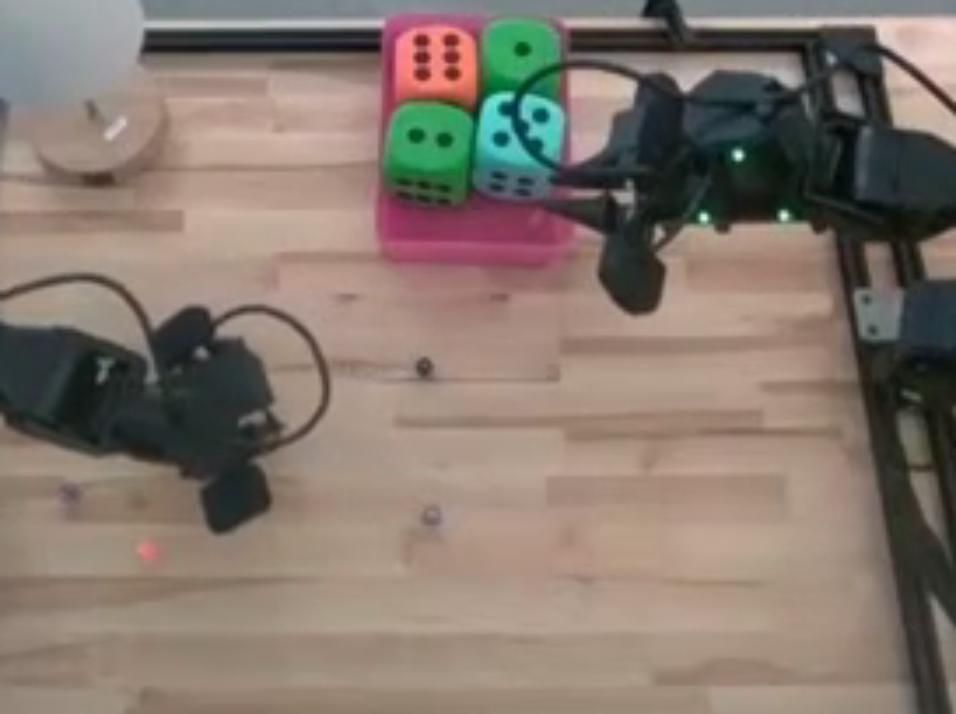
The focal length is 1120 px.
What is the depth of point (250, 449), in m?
0.930
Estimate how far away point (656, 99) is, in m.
0.868
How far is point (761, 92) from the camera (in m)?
0.734
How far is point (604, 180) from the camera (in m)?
0.900
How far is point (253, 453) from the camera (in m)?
0.929
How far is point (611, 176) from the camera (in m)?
0.894
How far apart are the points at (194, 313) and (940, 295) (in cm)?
61.8
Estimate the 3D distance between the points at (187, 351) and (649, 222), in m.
0.400
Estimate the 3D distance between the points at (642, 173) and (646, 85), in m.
0.123
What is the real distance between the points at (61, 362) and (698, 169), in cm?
48.2
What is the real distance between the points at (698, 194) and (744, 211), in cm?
3.4
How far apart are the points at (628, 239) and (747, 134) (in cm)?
12.9
